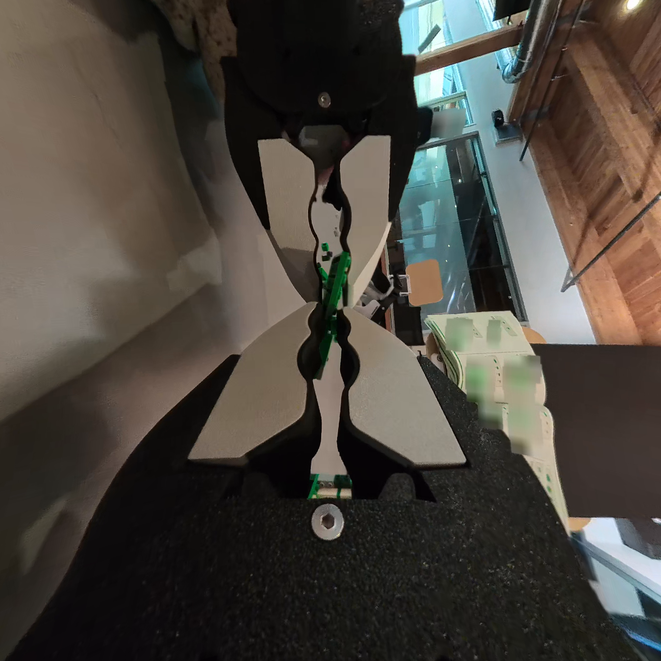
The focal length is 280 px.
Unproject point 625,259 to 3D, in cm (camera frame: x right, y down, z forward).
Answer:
(349.5, -83.8, 328.3)

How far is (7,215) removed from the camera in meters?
0.083

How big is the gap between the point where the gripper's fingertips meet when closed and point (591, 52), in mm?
5401

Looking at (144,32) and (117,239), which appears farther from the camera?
(144,32)

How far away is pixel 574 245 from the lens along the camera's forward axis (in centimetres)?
376.1

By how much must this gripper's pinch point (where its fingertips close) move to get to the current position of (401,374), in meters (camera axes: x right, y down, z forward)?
(0.022, 0.024, -0.056)

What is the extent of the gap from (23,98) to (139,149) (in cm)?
4.2

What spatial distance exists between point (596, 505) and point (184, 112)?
2.303ft

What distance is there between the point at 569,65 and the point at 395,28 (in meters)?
5.363

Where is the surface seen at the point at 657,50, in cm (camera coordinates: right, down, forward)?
(318.3, -273.0, 270.0)

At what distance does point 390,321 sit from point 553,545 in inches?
69.53

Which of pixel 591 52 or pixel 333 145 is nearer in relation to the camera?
pixel 333 145

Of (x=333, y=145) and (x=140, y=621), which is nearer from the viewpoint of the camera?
(x=140, y=621)

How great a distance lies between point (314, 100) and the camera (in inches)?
4.98

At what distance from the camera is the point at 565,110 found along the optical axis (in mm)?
4043

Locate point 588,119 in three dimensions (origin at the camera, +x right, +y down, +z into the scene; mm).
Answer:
(3364, -2744, 3615)

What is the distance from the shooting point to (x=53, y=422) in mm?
89

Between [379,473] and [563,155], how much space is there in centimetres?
606.4

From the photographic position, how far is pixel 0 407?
78 mm

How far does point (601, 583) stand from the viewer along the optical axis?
2.649 meters

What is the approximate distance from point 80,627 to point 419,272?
2203 mm

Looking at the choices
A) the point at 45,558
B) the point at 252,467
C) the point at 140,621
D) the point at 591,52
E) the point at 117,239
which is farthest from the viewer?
the point at 591,52

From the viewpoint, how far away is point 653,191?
8.376 feet

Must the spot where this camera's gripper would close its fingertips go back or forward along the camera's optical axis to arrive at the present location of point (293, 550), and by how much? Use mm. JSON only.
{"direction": "back", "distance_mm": 97}

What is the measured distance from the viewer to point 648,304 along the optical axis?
10.024 ft

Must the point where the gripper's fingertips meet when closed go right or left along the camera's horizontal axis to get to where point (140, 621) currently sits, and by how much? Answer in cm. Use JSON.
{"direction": "left", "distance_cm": 2.7}

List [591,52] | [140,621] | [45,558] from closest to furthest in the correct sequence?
[140,621] < [45,558] < [591,52]
